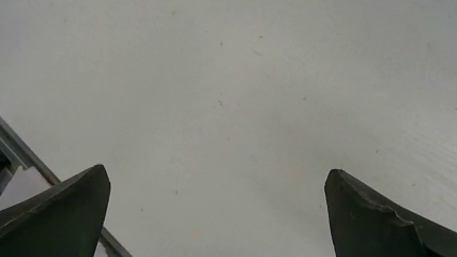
Looking down the gripper's axis, how far ahead of the tips is the metal rail seen at (x=19, y=159)?
[1] 0.776 m
[2] 0.181 m
[3] 0.375 m
[2] 0.181 m

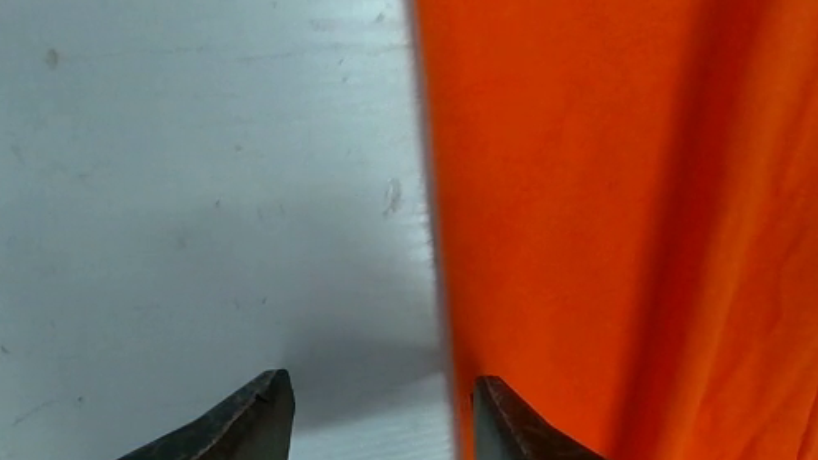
Looking down the gripper's axis, how far ahead of the tips is the t-shirt seen at (x=678, y=195)?
[1] 0.039 m
[2] 0.028 m
[1] 0.039 m

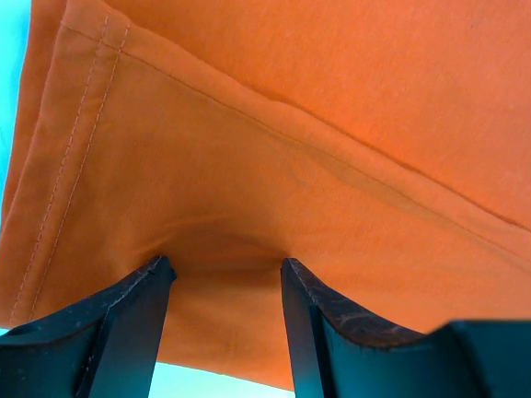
Looking down the gripper's axis, how far ahead of the tips is the hemmed cloth seen at (x=317, y=121)?
[1] 0.100 m
[2] 0.034 m
[3] 0.059 m
[2] 0.034 m

